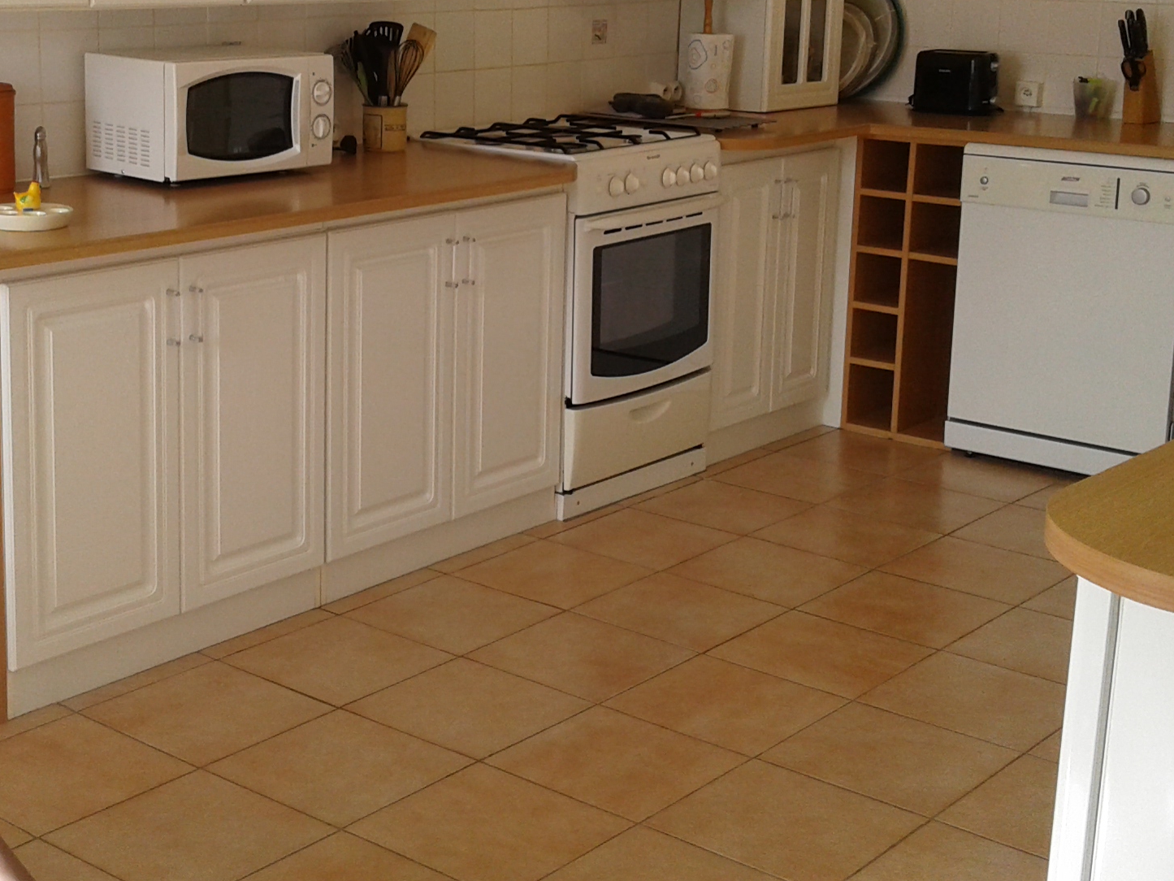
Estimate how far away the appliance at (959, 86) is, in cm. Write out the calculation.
Edge pixels: (914, 81), (998, 81)
Physical span ≈ 25.5 cm
Span in pixels = 998 - 914 = 84 px
Focal length ≈ 1740 px
Depth = focal length · physical span / span in pixels = 1740 · 25.5 / 84 = 528.2 cm
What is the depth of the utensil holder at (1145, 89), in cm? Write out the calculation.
Edge pixels: (1151, 51), (1151, 124)
Physical span ≈ 21.1 cm
Span in pixels = 124 - 51 = 73 px
Depth = focal length · physical span / span in pixels = 1740 · 21.1 / 73 = 502.9 cm
